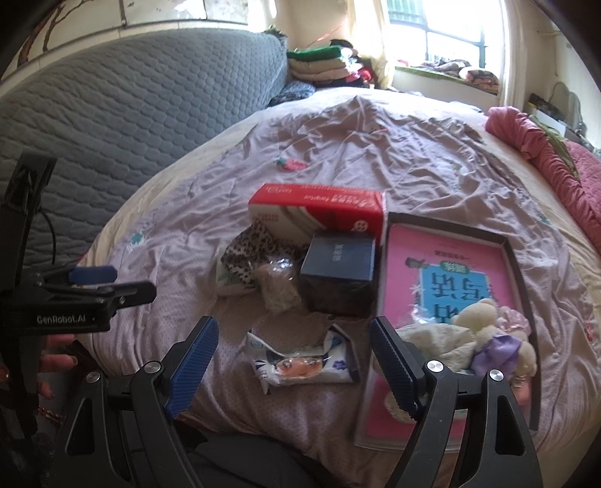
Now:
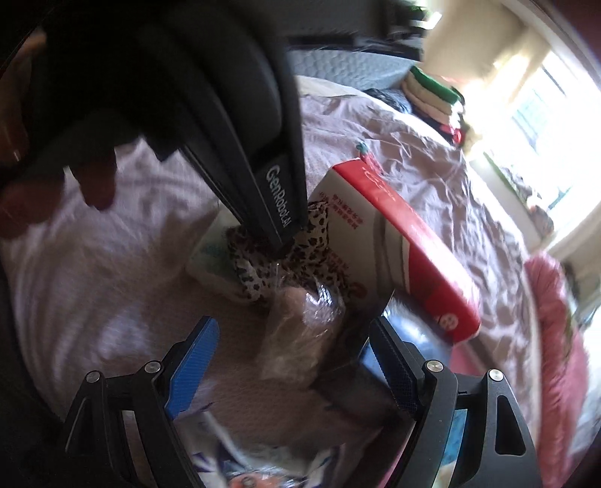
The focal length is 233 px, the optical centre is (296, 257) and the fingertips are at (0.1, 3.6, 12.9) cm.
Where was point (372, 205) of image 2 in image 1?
[276, 204]
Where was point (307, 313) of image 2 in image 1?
[271, 272]
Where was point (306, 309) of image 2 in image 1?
[270, 271]
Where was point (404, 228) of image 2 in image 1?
[298, 204]
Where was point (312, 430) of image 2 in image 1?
[320, 331]
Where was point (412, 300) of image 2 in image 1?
[331, 231]
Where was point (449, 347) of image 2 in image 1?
[374, 238]
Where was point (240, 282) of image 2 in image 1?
[241, 280]
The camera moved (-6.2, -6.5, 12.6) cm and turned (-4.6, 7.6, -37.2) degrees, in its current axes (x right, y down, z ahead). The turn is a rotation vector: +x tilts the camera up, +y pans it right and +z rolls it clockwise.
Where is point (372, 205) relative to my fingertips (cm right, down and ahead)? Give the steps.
Match in image 1: (276, 204)
Lens distortion: small
Without the rotation = (276, 204) rotated by (4.6, -7.6, 37.2) degrees = (289, 173)
Parallax in x = 289 - 372 = -83 px
Pixels from centre = 289 - 296 = -7 px
Depth = (focal length · move right - pixels from centre · move ahead) / parallax = (233 · (-6.2) - (-7) · 12.6) / (-83) = (-1444.6 - (-88.2)) / (-83) = -1356.4 / (-83) = 16.3 cm
Right of the camera ≈ 5.7 cm
Down from the camera ≈ -3.9 cm
From the fingertips = (right, down, depth) - fingertips = (5.7, -3.9, 16.3) - (0.1, 3.6, 12.9) = (5.6, -7.5, 3.4) cm
If I closed now, would that point be between the fingertips? no
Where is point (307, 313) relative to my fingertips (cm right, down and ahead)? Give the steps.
Match in image 1: (271, 272)
Lens distortion: small
Without the rotation = (271, 272) rotated by (4.6, -7.6, 37.2) degrees = (243, 226)
Parallax in y = 226 - 313 = -87 px
Pixels from centre = 226 - 257 = -31 px
Depth = (focal length · move down - pixels from centre · move ahead) / parallax = (233 · (-6.5) - (-31) · 12.6) / (-87) = (-1514.5 - (-390.6)) / (-87) = -1123.9 / (-87) = 12.9 cm
Right of the camera = (x - centre x) · depth / focal length = (307 - 296) · 12.9 / 233 = 0.6 cm
Down from the camera = (y - centre y) · depth / focal length = (313 - 257) · 12.9 / 233 = 3.1 cm
From the fingertips = (right, down, depth) - fingertips = (0.6, 3.1, 12.9) - (0.1, 3.6, 12.9) = (0.5, -0.5, 0.0) cm
If I closed now, would that point be between the fingertips? yes
